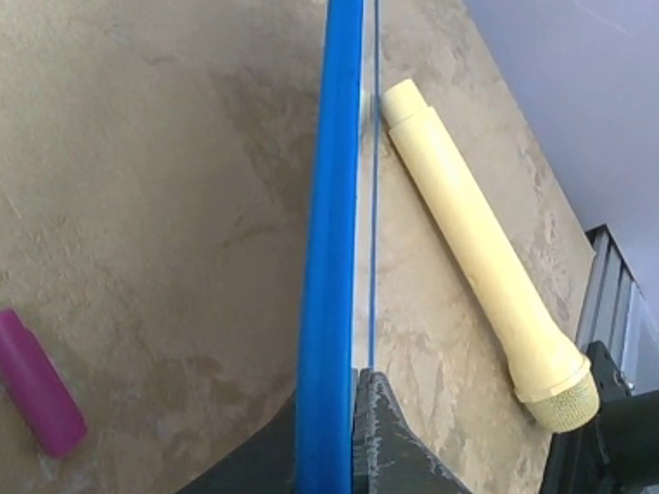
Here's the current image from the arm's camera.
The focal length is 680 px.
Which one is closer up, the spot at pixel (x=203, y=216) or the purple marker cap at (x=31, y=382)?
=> The purple marker cap at (x=31, y=382).
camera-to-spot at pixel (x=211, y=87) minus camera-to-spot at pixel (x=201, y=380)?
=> 6 centimeters.
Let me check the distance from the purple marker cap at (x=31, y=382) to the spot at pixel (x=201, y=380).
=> 6 centimeters.
